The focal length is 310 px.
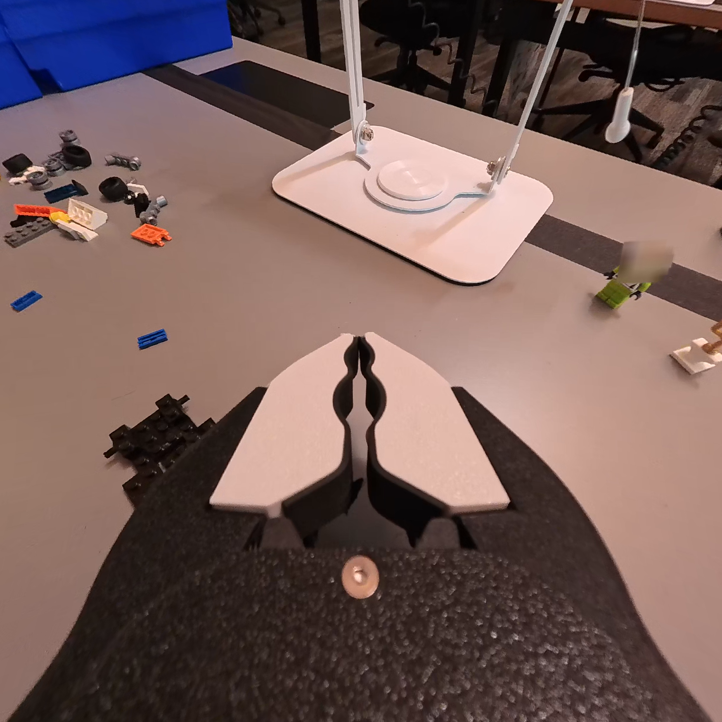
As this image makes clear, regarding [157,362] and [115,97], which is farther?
[115,97]

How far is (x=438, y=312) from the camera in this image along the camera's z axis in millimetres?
214

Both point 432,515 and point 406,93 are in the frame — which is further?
point 406,93

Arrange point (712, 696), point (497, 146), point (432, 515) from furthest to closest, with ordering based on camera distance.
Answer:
point (497, 146), point (712, 696), point (432, 515)

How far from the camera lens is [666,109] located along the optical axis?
2.03 m

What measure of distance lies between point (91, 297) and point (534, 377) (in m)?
0.30

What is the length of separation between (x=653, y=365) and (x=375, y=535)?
0.645 feet

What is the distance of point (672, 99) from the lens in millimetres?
2111

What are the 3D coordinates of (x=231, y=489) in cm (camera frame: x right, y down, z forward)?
(-2.7, 2.7, 6.7)

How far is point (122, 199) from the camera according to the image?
28.1 cm

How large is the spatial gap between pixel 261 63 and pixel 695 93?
10.979 ft

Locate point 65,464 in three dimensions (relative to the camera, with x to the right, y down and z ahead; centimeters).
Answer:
(-14.9, 5.3, 15.9)

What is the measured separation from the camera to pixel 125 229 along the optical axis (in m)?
0.26

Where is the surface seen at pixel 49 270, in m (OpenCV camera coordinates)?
(-0.231, -0.067, 0.232)

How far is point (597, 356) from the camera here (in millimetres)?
196

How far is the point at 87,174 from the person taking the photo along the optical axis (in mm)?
302

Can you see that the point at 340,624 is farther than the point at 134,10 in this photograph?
No

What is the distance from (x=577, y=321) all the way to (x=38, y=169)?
0.49m

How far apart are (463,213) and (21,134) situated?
19.08 inches

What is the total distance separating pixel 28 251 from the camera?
0.796ft

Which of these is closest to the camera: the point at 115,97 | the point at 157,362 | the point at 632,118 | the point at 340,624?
the point at 340,624

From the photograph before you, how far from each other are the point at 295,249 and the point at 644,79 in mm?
2048

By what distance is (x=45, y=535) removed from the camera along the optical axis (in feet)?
0.47
